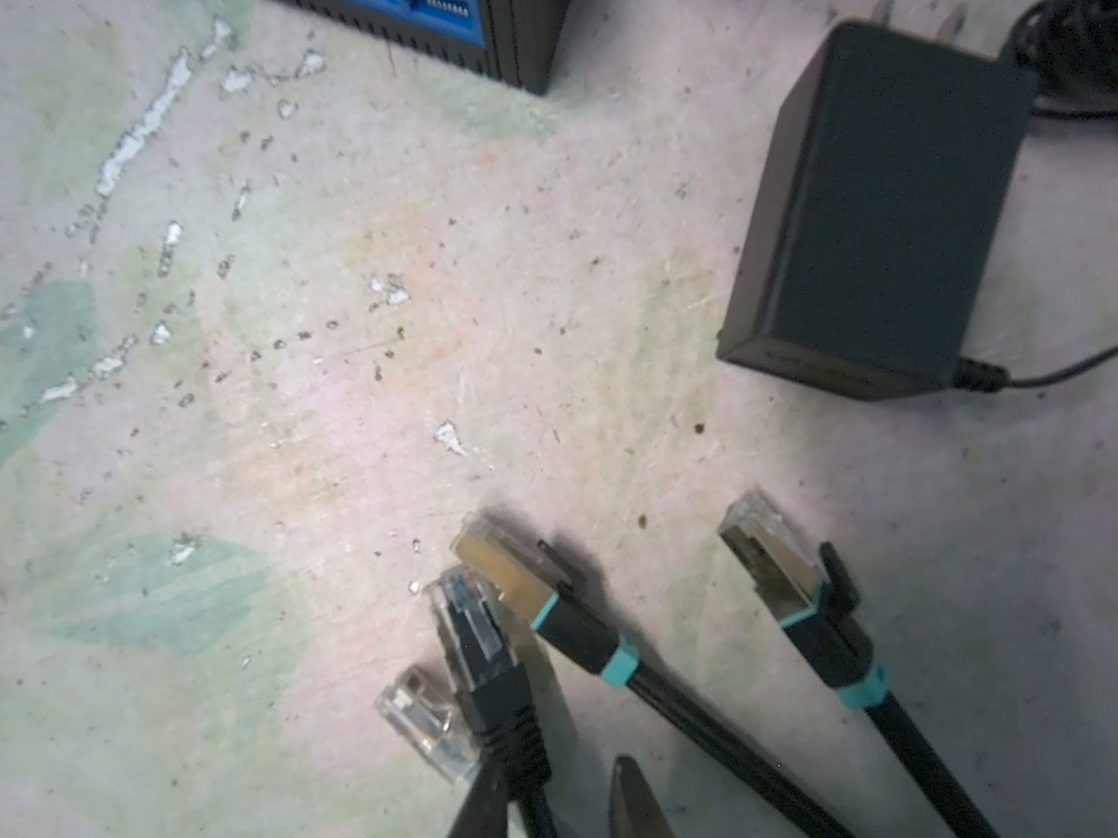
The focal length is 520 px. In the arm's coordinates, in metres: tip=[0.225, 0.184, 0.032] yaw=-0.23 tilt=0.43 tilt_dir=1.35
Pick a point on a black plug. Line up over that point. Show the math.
Black plug: pixel (474, 636)
Where the gripper would land: (545, 755)
Gap right in the image ~ -0.013 m
Gap up in the image ~ 0.023 m
Image right, in the arm's axes = (cos(yaw), sin(yaw)) = (cos(-0.23), sin(-0.23)) = (0.974, -0.228)
Image up, in the arm's axes = (-sin(yaw), cos(yaw)) = (0.228, 0.974)
Move = gap right * image right + gap up * image up = -0.013 * (0.974, -0.228) + 0.023 * (0.228, 0.974) = (-0.007, 0.025) m
Goal = tip + move = (0.225, 0.184) + (-0.007, 0.025) = (0.218, 0.209) m
Length of the move = sqrt((-0.007)**2 + 0.025**2) = 0.026 m
Lined up already (within 0.02 m)? 0.026 >= 0.02, so no
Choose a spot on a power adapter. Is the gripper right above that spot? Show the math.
Power adapter: pixel (874, 210)
Where the gripper would land: (545, 755)
Gap right in the image ~ 0.053 m
Gap up in the image ~ 0.093 m
Image right, in the arm's axes = (cos(yaw), sin(yaw)) = (cos(-0.23), sin(-0.23)) = (0.974, -0.228)
Image up, in the arm's axes = (-sin(yaw), cos(yaw)) = (0.228, 0.974)
Move = gap right * image right + gap up * image up = 0.053 * (0.974, -0.228) + 0.093 * (0.228, 0.974) = (0.073, 0.078) m
Goal = tip + move = (0.225, 0.184) + (0.073, 0.078) = (0.298, 0.262) m
Length of the move = sqrt(0.073**2 + 0.078**2) = 0.107 m
Lined up (within 0.02 m)? 0.107 >= 0.02, so no
